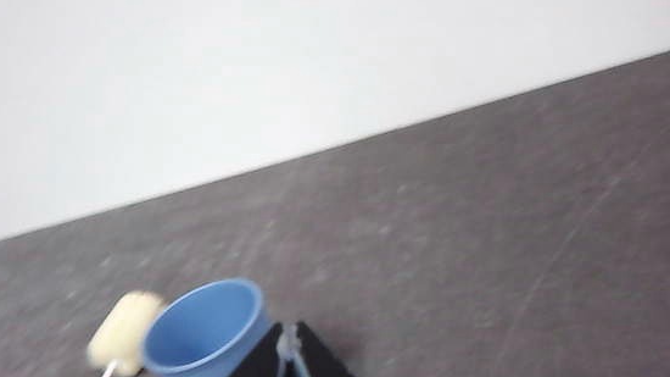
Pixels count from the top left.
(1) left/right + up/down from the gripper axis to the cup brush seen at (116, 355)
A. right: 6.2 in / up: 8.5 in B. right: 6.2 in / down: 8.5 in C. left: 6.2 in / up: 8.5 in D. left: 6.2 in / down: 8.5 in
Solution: D.
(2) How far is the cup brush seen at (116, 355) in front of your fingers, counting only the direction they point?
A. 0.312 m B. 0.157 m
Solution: A.
